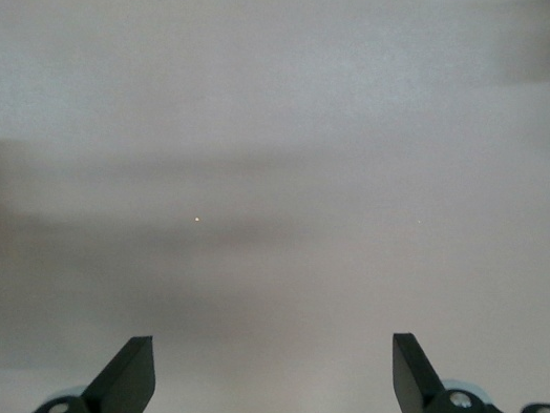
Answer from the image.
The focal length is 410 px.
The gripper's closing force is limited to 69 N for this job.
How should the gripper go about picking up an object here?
There is no object in view to pick up, so it should hold off and look elsewhere first.
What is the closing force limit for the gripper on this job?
The closing force limit is 69 N.
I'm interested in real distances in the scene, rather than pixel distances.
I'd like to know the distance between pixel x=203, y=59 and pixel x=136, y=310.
About 37.6 centimeters.
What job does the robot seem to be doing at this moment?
No clear task is under way, as the open gripper is just facing a bare surface.
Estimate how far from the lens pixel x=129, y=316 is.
About 62.6 centimeters.
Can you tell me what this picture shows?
It shows a plain greyish surface with soft shadows and a tiny bright speck, with two dark gripper fingers at the bottom edge.
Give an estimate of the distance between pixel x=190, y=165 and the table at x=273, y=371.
About 33.4 centimeters.
